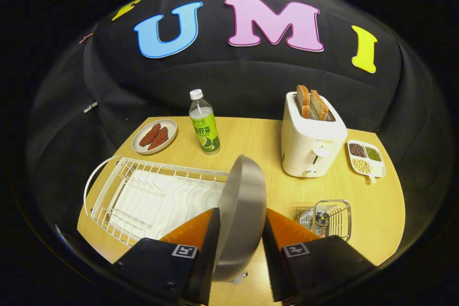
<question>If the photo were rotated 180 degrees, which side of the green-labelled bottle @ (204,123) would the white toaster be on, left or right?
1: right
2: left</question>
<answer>2</answer>
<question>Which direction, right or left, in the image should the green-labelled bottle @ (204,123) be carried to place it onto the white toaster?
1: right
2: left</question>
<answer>1</answer>
